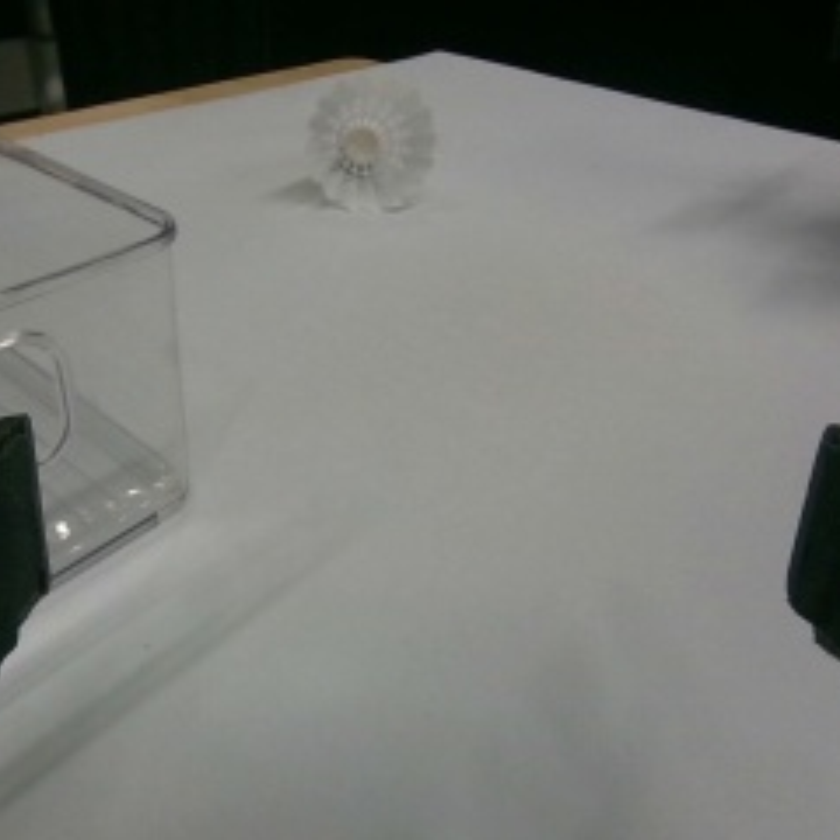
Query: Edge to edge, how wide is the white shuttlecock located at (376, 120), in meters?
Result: 0.060 meters
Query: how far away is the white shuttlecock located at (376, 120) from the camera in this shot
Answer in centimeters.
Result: 37.3 centimeters
